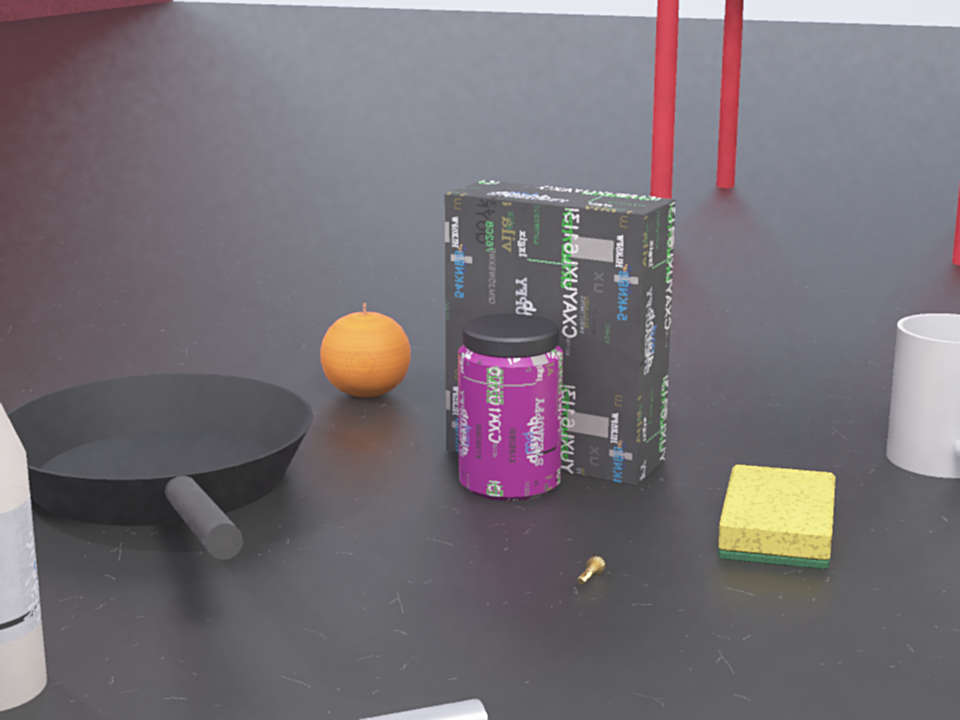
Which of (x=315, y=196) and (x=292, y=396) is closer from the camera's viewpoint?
(x=292, y=396)

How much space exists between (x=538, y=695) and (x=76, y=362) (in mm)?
753

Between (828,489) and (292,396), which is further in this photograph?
(292,396)

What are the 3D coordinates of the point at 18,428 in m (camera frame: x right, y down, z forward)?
(-0.357, 0.053, 1.179)

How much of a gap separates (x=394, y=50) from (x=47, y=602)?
3.404 metres

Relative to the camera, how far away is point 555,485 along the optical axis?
1141 millimetres

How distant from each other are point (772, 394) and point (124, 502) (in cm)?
59.7

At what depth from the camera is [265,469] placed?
110.6 cm

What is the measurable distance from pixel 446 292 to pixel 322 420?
185mm

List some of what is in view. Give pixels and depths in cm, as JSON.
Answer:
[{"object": "sponge", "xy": [778, 517], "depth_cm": 103.4}, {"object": "bolt", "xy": [592, 569], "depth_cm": 99.8}]

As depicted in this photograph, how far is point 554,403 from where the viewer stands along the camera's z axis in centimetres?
111.8

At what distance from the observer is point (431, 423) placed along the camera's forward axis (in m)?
1.292

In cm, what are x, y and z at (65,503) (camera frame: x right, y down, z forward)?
(-29.4, 10.2, 108.2)

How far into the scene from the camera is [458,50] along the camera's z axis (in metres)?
4.222

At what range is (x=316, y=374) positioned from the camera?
1.421m

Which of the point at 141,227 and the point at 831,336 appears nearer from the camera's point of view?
the point at 831,336

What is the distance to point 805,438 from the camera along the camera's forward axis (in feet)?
4.129

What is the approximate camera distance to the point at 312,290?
171.6cm
